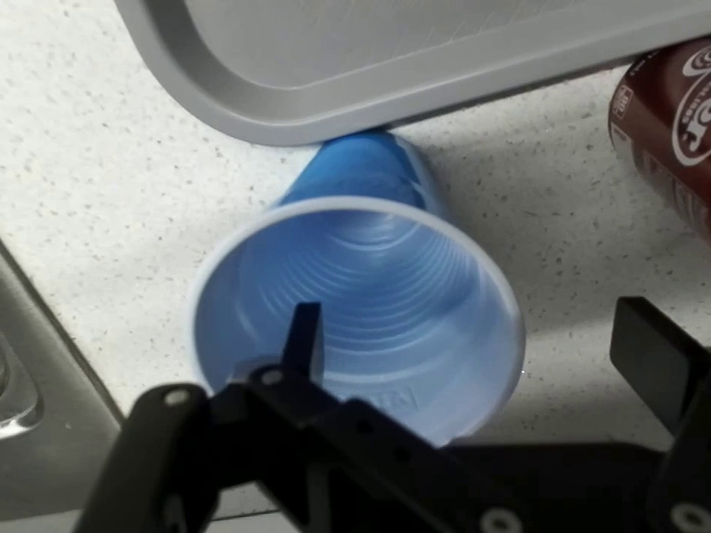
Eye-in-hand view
The red soda can at (709, 141) has a depth from the camera of 15.3 cm.
Along the optical axis, the steel sink at (29, 467) is offset behind the grey tray at (302, 104) by 14.8 cm.
A string stretched from the steel sink at (29, 467) to pixel (412, 440) would measure 38.7 cm.
Going straight from the red soda can at (709, 141) to the grey tray at (302, 104) covers 14.8 cm.
The depth of pixel (167, 346) is 31.3 cm.
The range from the camera to pixel (412, 440) is 8.8 cm.
